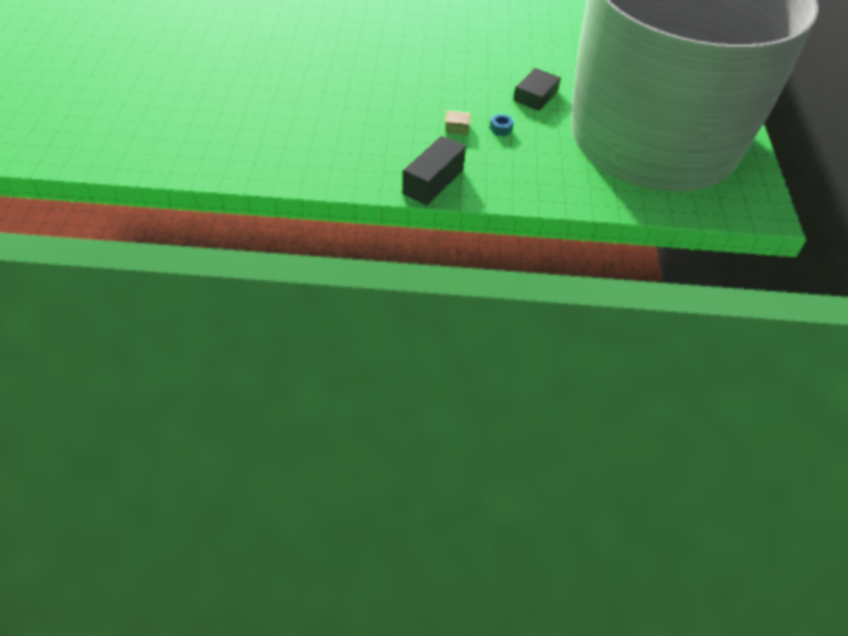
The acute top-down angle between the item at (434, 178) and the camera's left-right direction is 56 deg.
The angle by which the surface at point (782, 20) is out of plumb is 1 deg.
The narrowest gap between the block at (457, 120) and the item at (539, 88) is 8 centimetres.
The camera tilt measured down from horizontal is 49 deg.
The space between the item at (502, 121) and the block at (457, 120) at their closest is 2 centimetres.
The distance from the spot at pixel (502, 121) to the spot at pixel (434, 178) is 17 centimetres.
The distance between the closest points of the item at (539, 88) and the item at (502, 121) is 5 centimetres.
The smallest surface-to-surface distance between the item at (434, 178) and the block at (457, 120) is 5 centimetres.
